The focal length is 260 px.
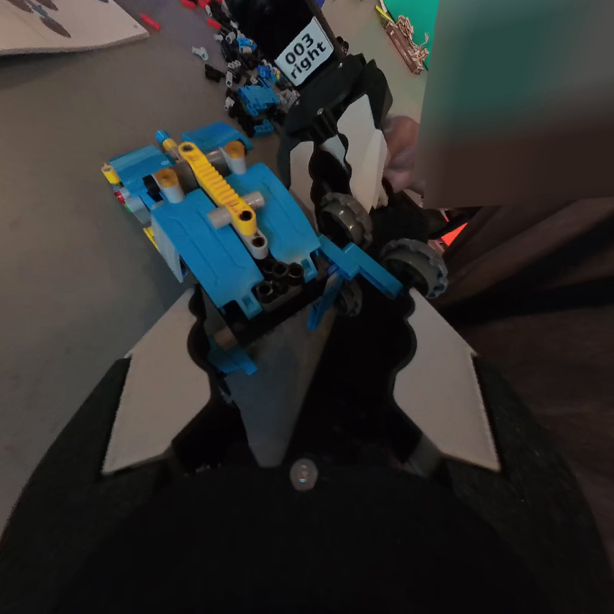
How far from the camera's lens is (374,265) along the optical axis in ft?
0.438

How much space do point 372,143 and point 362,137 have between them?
11 millimetres

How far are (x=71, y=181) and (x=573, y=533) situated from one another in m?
0.269

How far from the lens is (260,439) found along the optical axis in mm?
183

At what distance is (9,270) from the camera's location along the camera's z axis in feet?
0.454

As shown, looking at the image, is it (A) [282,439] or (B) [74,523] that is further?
(A) [282,439]

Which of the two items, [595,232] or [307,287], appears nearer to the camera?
[307,287]

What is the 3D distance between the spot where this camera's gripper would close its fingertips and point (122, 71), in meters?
0.254

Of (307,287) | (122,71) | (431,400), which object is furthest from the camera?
(122,71)

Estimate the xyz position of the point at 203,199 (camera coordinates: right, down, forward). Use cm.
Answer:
(-4.5, -4.6, 11.1)

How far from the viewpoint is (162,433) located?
62 mm

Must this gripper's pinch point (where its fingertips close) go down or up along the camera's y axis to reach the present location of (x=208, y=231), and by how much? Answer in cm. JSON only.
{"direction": "up", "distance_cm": 1.7}

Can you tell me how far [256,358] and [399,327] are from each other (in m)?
0.169

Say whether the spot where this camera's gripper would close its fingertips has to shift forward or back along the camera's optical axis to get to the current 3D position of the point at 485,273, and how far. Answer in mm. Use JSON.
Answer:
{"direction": "forward", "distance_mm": 78}

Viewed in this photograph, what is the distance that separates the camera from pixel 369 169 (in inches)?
6.15

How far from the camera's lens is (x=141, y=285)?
0.173 m

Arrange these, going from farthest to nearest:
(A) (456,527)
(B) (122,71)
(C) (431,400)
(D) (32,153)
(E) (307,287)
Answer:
(B) (122,71)
(D) (32,153)
(E) (307,287)
(C) (431,400)
(A) (456,527)

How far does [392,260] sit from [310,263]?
0.048 m

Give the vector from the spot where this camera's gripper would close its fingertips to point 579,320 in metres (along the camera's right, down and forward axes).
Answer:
(0.175, 0.023, 0.013)

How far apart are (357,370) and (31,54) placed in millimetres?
341

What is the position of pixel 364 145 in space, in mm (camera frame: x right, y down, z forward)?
(36, -101, 161)

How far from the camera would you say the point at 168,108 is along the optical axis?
0.771ft

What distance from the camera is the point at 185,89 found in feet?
0.838

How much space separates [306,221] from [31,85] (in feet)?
0.734

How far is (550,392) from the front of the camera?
16.7 centimetres

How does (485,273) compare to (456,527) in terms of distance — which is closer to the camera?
(456,527)

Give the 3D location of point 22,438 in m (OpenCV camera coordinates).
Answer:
(-0.134, 0.062, 0.121)
